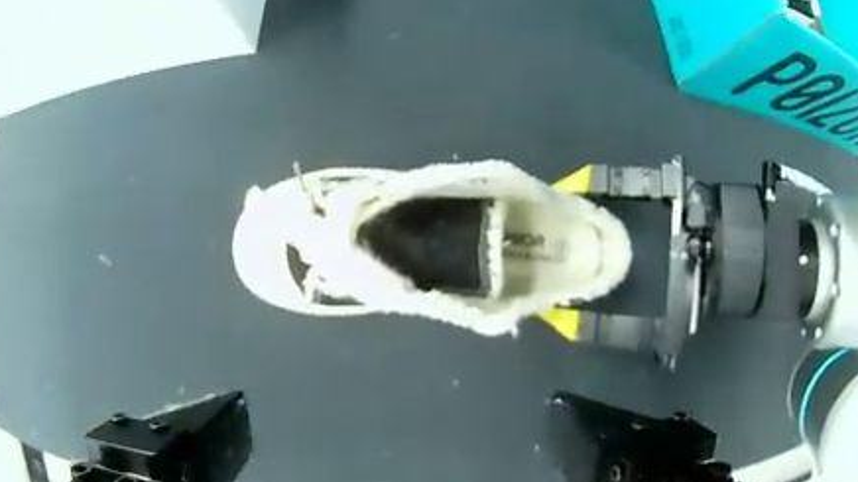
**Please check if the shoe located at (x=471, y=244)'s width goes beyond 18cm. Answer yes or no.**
no

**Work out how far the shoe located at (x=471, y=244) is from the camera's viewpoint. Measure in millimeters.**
225mm

